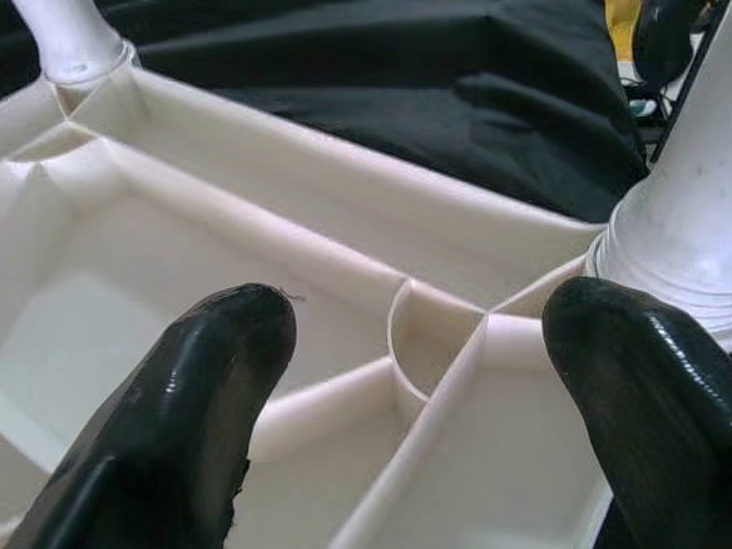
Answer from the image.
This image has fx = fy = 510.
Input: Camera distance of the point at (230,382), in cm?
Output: 7.0 centimetres
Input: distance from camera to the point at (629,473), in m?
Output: 0.072 metres
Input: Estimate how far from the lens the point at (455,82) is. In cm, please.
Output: 35.2 centimetres
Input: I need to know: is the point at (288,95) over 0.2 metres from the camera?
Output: Yes
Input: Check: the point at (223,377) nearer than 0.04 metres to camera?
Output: No
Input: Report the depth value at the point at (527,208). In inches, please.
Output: 8.1 inches
